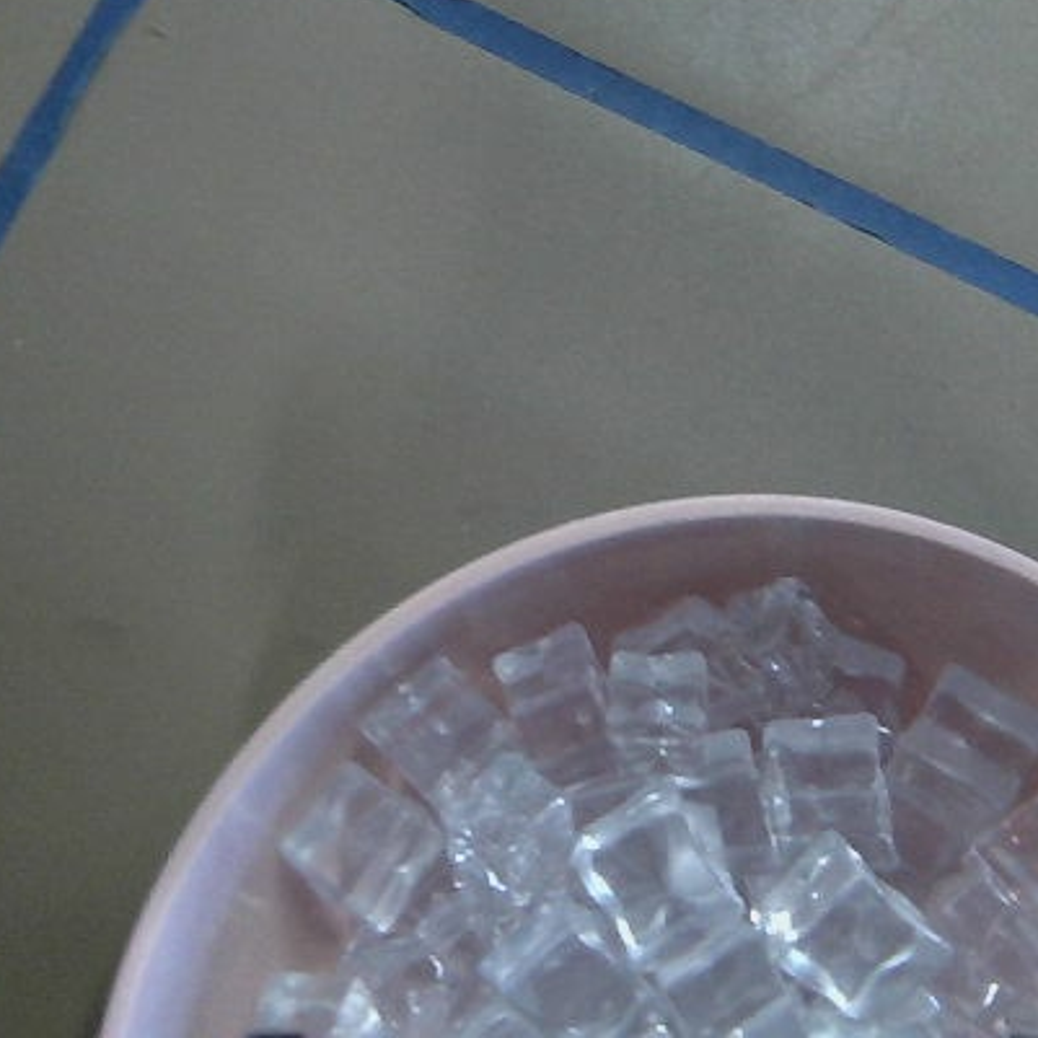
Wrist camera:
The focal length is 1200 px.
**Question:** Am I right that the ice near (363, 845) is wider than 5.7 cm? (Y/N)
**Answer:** N

